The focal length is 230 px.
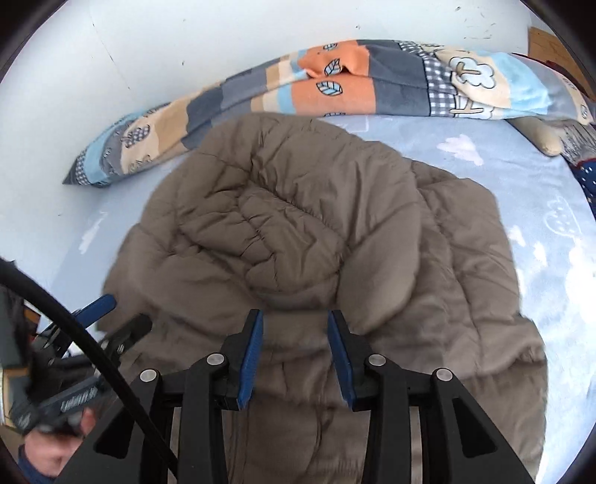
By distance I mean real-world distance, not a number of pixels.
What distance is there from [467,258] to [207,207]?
217 millimetres

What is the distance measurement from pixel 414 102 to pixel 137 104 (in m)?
1.217

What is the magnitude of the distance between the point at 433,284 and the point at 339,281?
0.191 feet

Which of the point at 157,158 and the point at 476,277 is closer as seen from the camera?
the point at 476,277

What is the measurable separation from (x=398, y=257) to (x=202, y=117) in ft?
1.789

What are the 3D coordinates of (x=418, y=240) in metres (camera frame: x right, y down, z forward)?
(0.073, -0.008, 0.120)

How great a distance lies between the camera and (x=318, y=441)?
0.116 m

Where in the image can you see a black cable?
(75, 328)

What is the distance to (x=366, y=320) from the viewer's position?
110 millimetres

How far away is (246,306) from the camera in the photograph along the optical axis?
0.450ft

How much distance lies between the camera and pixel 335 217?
0.467 feet

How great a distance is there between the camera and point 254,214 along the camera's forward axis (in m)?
0.166

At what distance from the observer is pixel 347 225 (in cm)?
13.9

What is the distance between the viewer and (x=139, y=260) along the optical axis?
0.553 feet

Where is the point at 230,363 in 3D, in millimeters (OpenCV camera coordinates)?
(-22, 38, 70)

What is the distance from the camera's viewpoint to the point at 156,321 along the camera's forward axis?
0.525ft

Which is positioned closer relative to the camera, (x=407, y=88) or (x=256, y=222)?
(x=256, y=222)

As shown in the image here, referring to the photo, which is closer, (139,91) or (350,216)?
(350,216)
